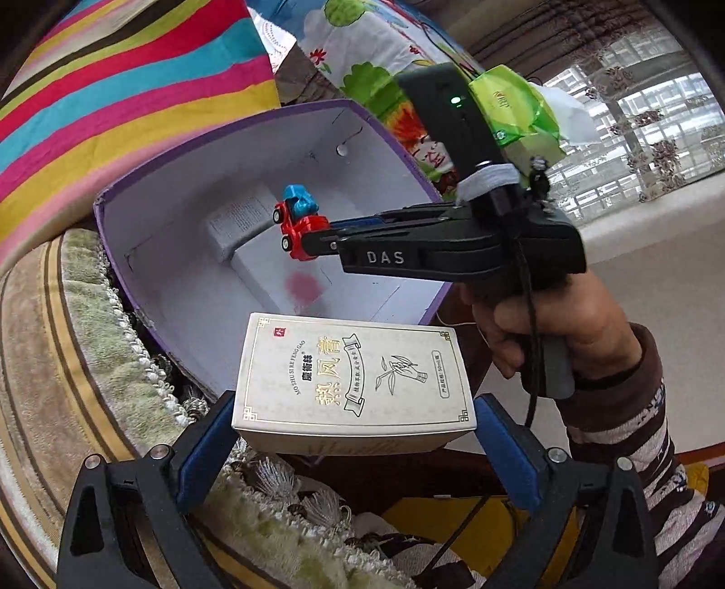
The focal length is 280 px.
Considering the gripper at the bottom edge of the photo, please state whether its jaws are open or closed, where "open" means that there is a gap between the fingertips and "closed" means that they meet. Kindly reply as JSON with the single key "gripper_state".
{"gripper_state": "open"}
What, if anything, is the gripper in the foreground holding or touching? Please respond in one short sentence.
The gripper is holding a cream-coloured carton printed with Chinese characters and a plant drawing.
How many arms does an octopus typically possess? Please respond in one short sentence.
An octopus typically possesses eight arms.
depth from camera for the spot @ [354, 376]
About 0.103 m.
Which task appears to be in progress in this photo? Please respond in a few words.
Moving items into or out of a box.
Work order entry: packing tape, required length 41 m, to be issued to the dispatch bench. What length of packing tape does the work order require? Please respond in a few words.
41 m of packing tape.
